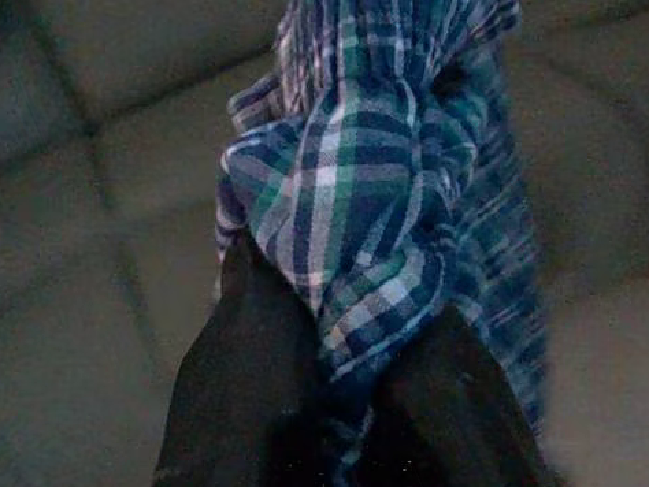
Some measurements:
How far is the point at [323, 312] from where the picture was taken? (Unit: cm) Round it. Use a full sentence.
Relative to the camera, the point at [323, 312] sits at a depth of 7 cm.

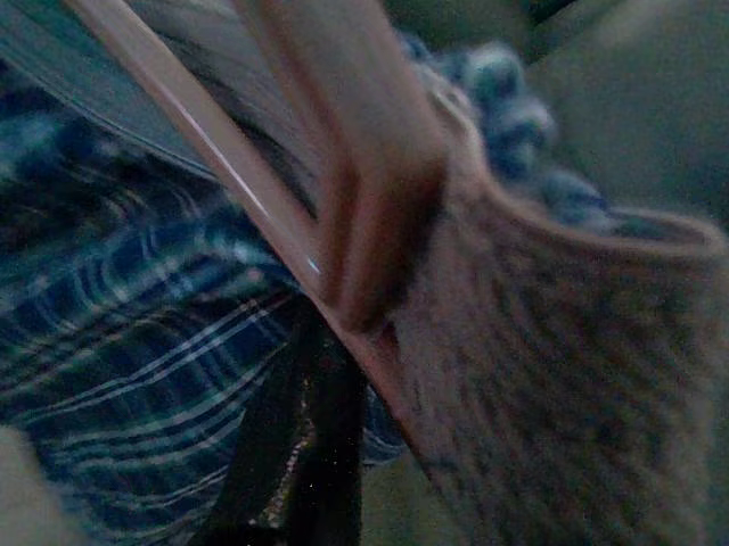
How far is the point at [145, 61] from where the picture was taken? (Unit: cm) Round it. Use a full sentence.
Relative to the camera, the point at [145, 61] sits at a depth of 9 cm.

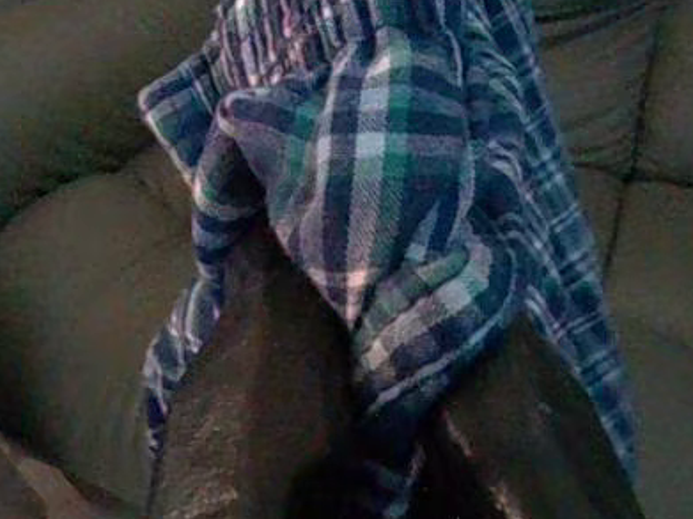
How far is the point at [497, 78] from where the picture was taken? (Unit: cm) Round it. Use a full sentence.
Relative to the camera, the point at [497, 78] sits at a depth of 10 cm.

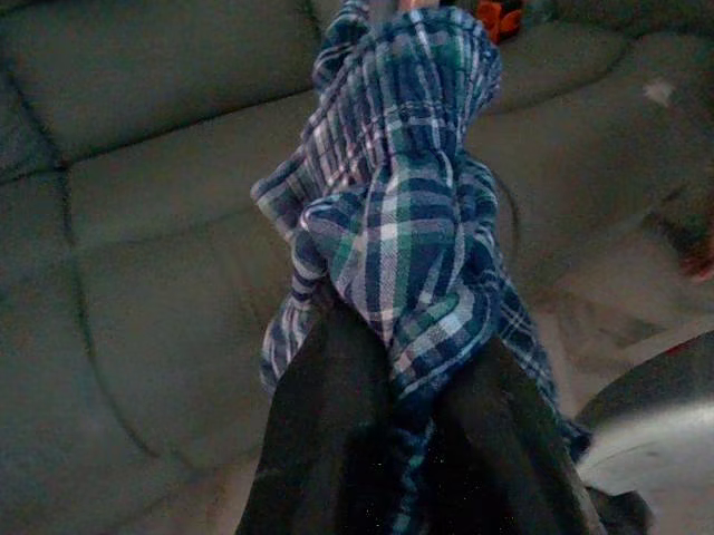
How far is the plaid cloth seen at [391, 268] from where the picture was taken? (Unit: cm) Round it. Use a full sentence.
Relative to the camera, the plaid cloth seen at [391, 268] sits at a depth of 7 cm.

